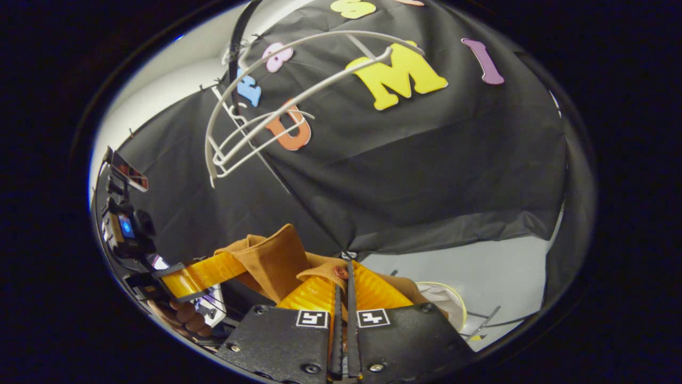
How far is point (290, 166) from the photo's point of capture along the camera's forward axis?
1.018 m

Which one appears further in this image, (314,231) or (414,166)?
(314,231)

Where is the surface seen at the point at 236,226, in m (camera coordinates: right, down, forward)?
(-0.789, 0.258, 1.075)

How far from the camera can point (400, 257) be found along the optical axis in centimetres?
125.6

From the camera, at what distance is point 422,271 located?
1.076m

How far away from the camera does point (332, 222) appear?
1192mm

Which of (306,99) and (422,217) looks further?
(422,217)

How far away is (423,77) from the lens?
18.32 inches

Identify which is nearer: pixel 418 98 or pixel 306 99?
pixel 418 98

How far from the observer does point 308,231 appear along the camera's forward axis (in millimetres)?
1119

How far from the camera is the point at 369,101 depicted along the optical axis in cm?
64.1

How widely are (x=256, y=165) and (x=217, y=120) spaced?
426 mm

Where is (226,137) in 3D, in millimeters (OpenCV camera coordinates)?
(-681, -395, 777)

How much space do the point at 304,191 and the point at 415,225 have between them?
0.809 metres

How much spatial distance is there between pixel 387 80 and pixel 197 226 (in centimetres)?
154.8

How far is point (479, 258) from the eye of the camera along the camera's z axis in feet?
2.854

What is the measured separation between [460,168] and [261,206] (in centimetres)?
117.1

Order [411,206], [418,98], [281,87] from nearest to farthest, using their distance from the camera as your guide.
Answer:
[418,98]
[281,87]
[411,206]

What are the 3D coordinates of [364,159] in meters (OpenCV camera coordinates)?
(0.112, -0.212, 0.843)

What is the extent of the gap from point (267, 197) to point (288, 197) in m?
0.138

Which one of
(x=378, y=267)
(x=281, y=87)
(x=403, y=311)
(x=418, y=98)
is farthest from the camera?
(x=378, y=267)

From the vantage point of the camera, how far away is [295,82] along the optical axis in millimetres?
648

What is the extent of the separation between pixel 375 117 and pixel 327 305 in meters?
0.790
